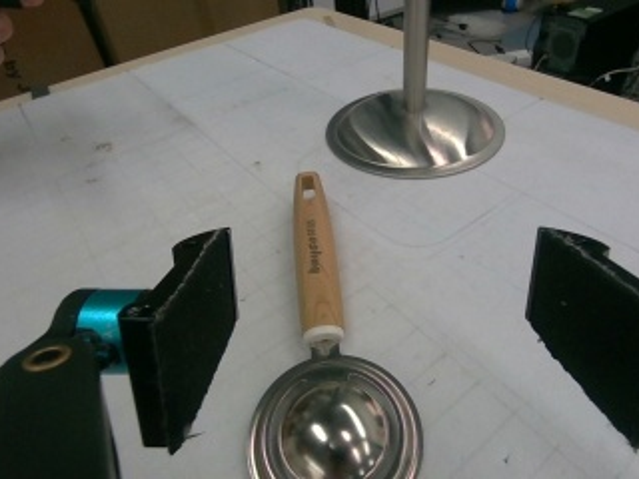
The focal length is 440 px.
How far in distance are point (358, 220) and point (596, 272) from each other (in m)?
0.21

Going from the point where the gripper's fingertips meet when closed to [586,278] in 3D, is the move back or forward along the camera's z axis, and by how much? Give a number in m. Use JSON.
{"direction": "back", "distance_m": 0.036}

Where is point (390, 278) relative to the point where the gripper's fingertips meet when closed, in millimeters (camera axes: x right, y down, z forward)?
(27, 16, 132)

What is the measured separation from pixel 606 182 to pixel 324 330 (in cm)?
22.3

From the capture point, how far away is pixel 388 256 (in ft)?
0.84

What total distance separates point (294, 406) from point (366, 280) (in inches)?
3.32

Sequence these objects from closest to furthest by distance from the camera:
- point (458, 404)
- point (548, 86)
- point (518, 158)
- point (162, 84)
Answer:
point (458, 404) → point (518, 158) → point (548, 86) → point (162, 84)

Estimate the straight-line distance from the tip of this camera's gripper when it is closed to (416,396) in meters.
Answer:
0.10

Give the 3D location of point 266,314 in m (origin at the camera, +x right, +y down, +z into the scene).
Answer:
(-0.028, 0.040, 0.235)

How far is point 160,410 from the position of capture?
0.224 feet

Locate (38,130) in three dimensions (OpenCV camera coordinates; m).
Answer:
(-0.279, -0.109, 0.441)

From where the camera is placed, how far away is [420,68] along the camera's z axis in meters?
0.32

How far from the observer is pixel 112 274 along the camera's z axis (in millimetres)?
272

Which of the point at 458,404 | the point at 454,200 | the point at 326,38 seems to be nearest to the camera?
the point at 458,404

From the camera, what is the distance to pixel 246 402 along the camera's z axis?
199 mm

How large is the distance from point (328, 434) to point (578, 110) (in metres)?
0.34

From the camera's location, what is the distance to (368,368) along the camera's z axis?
0.644ft

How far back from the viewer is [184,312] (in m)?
0.08

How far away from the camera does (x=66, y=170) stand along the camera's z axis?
1.234 feet

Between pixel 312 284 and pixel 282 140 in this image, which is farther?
pixel 282 140

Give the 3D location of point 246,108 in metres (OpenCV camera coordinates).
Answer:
(-0.071, -0.128, 0.427)

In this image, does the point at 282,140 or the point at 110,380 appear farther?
the point at 282,140

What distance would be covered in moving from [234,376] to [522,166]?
242 millimetres

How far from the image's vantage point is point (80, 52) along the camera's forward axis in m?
1.71

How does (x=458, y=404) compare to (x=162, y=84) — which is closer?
(x=458, y=404)

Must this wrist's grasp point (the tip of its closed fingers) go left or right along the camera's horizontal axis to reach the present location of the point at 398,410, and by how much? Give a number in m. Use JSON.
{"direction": "right", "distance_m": 0.020}

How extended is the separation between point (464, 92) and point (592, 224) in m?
0.20
